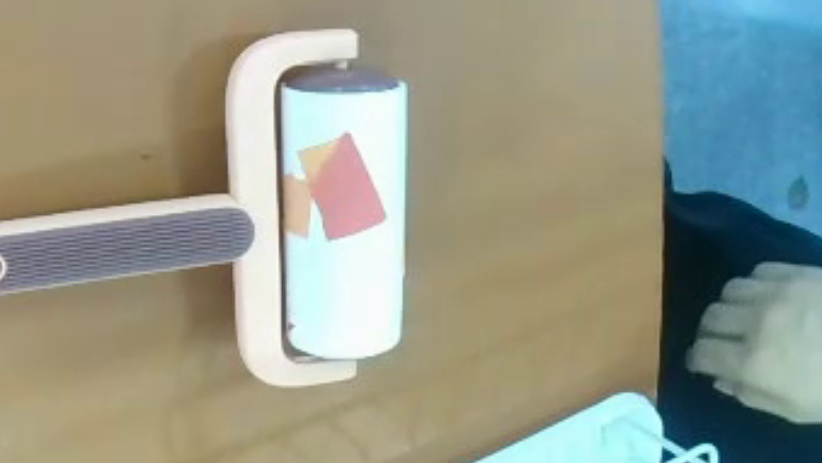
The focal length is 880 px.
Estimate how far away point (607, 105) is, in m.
0.390
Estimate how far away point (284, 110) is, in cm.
29.3
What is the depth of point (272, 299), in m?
0.323
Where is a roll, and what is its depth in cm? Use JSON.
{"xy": [340, 115], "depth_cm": 28.4}
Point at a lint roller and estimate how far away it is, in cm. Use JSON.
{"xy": [309, 219], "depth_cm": 30.2}
